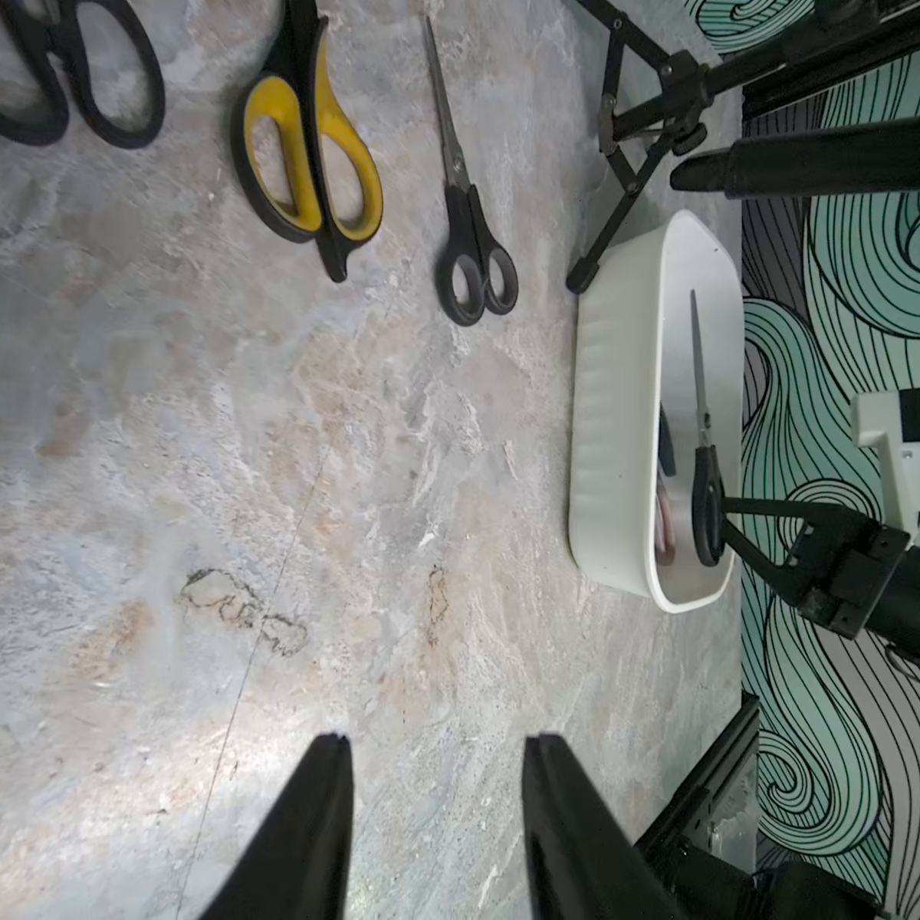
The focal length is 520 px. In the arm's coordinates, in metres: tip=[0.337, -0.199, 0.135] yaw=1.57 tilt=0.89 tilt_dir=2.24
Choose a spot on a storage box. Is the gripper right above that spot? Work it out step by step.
Storage box: pixel (613, 413)
Spot straight below the gripper: (194, 627)
Error right in the picture ≈ 0.241 m
Error up in the picture ≈ 0.090 m
Picture right, in the arm's axes = (cos(yaw), sin(yaw)) = (cos(1.57), sin(1.57)) = (0.001, 1.000)
Picture up, in the arm's axes = (-sin(yaw), cos(yaw)) = (-1.000, 0.001)
Move = error right × picture right + error up × picture up = 0.241 × (0.001, 1.000) + 0.090 × (-1.000, 0.001) = (-0.090, 0.241) m
Goal = tip + move = (0.337, -0.199) + (-0.090, 0.241) = (0.247, 0.042) m
Distance to move = √((-0.090)² + 0.241²) = 0.257 m
Lined up (within 0.02 m)? 0.257 ≥ 0.02, so no
